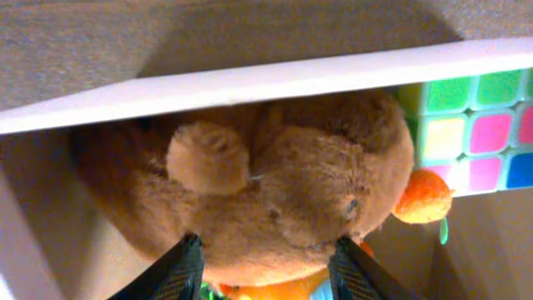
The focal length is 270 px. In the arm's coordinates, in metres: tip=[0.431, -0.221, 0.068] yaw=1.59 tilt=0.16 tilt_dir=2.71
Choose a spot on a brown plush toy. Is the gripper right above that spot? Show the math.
Brown plush toy: at (275, 176)
Where the gripper would land: (265, 244)
Gap right in the image ≈ 0.002 m
Gap up in the image ≈ 0.026 m
Image right, in the arm's axes = (cos(yaw), sin(yaw)) = (cos(1.59), sin(1.59)) = (-0.019, 1.000)
Image up, in the arm's axes = (-sin(yaw), cos(yaw)) = (-1.000, -0.019)
Move = gap right * image right + gap up * image up = 0.002 * (-0.019, 1.000) + 0.026 * (-1.000, -0.019) = (-0.026, 0.002) m
Target = tip + move = (0.431, -0.221) + (-0.026, 0.002) = (0.405, -0.219) m
Length of the move = sqrt((-0.026)^2 + 0.002^2) = 0.026 m
Lined up (within 0.02 m)? 0.026 >= 0.02, so no
